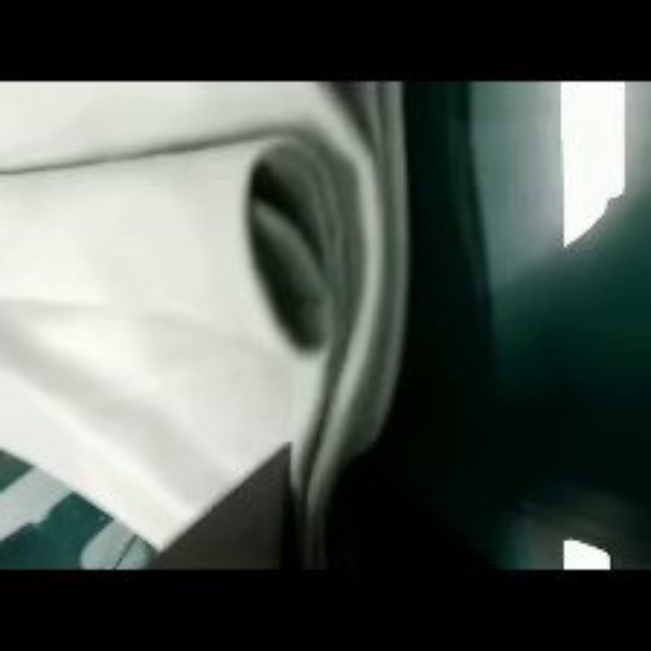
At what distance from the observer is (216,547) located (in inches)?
4.30

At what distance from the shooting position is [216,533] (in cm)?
11.4
